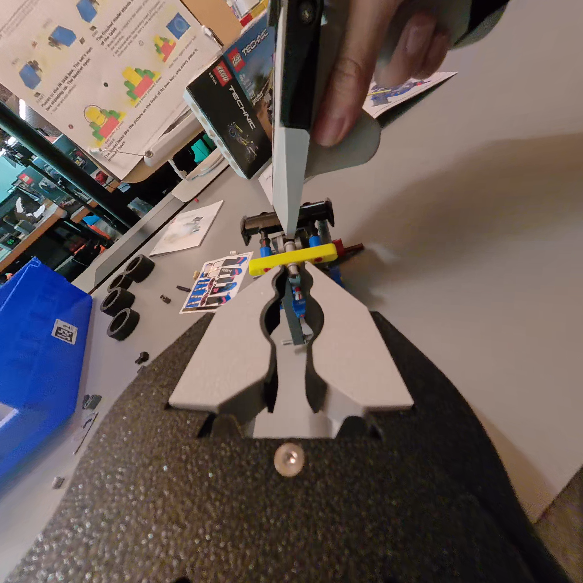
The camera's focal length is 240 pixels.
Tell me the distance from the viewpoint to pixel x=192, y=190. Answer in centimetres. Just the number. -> 53
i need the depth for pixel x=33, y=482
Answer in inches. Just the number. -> 10
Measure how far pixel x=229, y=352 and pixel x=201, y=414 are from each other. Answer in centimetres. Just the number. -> 2
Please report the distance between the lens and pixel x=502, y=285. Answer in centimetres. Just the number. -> 14
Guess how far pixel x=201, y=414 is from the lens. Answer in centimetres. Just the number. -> 6
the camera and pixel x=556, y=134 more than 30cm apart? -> no
